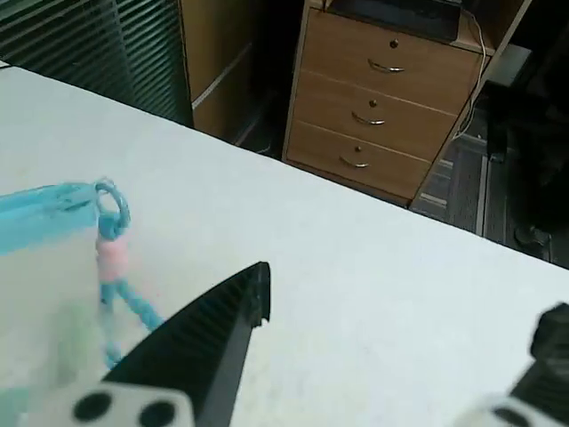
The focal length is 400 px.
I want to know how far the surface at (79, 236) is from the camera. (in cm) 44.6 centimetres
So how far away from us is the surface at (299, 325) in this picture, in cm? 40.2 centimetres
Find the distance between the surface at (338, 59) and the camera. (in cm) 119.3 centimetres
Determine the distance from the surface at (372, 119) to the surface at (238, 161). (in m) 0.892 metres
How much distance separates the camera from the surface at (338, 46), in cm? 116.5 centimetres
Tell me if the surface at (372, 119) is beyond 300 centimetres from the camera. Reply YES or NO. NO
